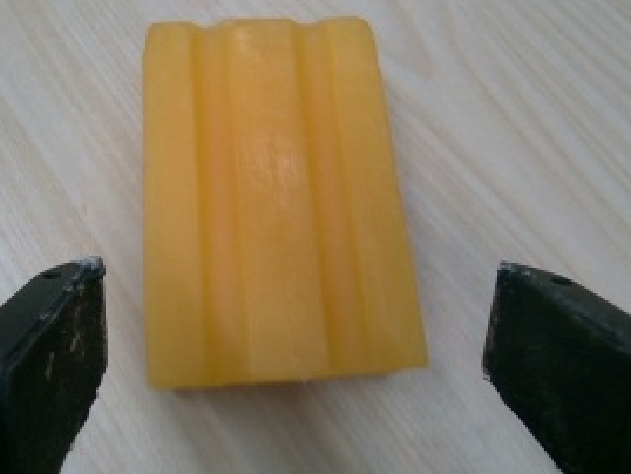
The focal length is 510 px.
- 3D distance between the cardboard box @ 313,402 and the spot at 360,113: no cardboard box visible
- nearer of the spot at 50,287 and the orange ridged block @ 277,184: the spot at 50,287
